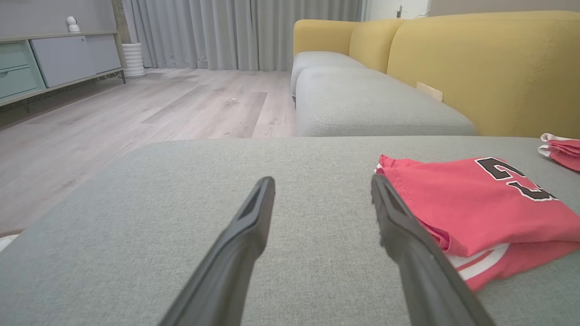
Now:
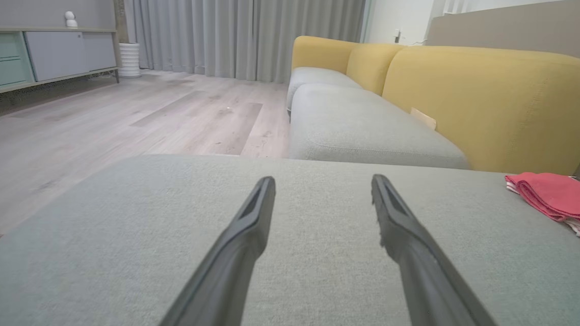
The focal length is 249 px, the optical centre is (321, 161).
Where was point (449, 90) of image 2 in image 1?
[454, 59]
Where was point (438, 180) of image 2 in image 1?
[444, 145]
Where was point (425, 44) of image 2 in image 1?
[428, 15]
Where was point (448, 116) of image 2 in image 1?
[455, 87]
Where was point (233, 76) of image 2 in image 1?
[236, 68]
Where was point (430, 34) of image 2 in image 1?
[432, 5]
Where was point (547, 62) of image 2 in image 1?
[553, 20]
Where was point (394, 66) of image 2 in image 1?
[397, 42]
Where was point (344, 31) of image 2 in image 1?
[344, 11]
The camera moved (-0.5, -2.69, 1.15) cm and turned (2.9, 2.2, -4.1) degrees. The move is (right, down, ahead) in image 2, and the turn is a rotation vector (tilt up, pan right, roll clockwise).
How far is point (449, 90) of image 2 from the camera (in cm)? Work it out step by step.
In image 1: (454, 59)
Lens distortion: small
Corrected for the turn = (454, 59) rotated by (-2.9, -2.2, 4.1) degrees = (446, 84)
Parallax in y = 84 − 90 = -6 px, too small to triangulate
Estimated depth ≈ 99.7 cm
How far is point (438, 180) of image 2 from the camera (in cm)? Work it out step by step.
In image 1: (444, 145)
Lens distortion: small
Corrected for the turn = (444, 145) rotated by (-2.9, -2.2, 4.1) degrees = (433, 166)
Parallax in y = 166 − 180 = -14 px
Pixels from centre = 166 − 161 = 5 px
Depth = (focal length × move down − pixels from centre × move ahead) ÷ parallax = (249 × (-2.69) − 5 × 1.15) ÷ (-14) = (-669.81 − 5.75) ÷ (-14) = -675.56 ÷ (-14) = 48.3 cm
